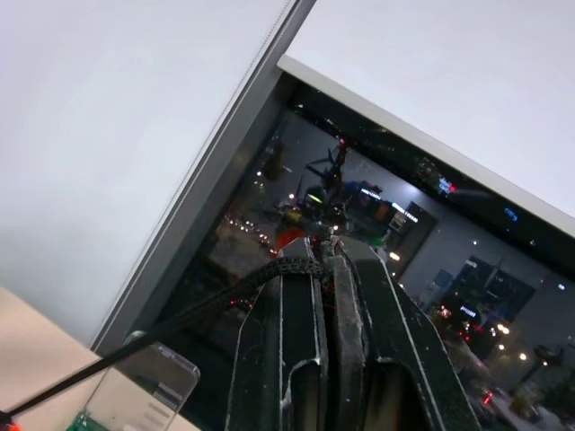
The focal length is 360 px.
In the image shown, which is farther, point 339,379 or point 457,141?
point 457,141

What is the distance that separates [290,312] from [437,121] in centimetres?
68.2

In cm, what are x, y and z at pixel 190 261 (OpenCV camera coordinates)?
(-22.0, 11.3, 84.6)

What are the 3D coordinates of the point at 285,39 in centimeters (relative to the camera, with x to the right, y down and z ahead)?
(0.4, -33.9, 68.6)

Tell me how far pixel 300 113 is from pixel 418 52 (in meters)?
0.278

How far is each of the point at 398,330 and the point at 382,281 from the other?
0.012m

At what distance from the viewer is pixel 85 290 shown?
77.0 cm

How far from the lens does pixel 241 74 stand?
0.690 m

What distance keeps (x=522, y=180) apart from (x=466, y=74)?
219 millimetres

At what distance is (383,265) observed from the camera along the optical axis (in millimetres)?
77

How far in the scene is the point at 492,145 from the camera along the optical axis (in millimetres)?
643

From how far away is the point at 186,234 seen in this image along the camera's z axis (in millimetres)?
770

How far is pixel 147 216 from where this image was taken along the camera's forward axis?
29.06 inches

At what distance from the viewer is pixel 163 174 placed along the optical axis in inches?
28.58

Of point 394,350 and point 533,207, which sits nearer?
point 394,350

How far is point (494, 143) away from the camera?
64.2 cm

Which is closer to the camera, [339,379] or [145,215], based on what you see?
[339,379]

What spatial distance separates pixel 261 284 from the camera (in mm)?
76

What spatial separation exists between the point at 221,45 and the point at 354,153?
1.209 feet

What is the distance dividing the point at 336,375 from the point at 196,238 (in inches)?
30.59

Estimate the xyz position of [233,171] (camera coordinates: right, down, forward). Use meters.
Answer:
(-0.111, -0.094, 0.790)
